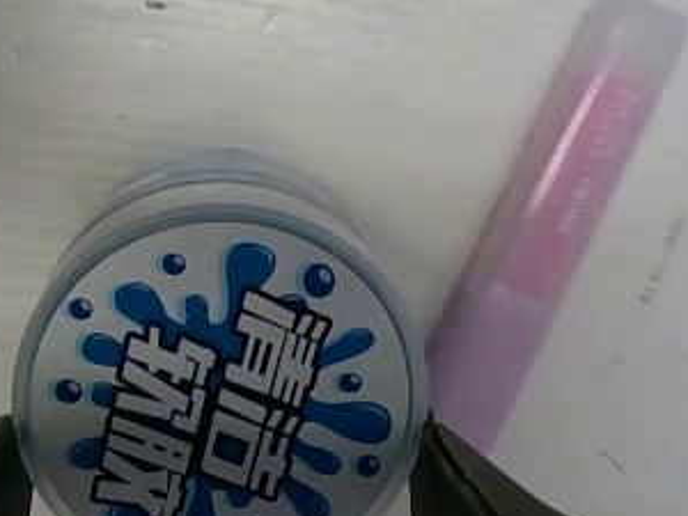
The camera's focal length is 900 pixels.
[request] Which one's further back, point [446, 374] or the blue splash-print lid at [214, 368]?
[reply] Point [446, 374]
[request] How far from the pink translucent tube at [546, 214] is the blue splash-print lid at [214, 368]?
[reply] 4.5 inches
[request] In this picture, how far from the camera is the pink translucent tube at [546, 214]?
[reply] 8.9 inches
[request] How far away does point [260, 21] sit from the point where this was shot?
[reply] 8.6 inches
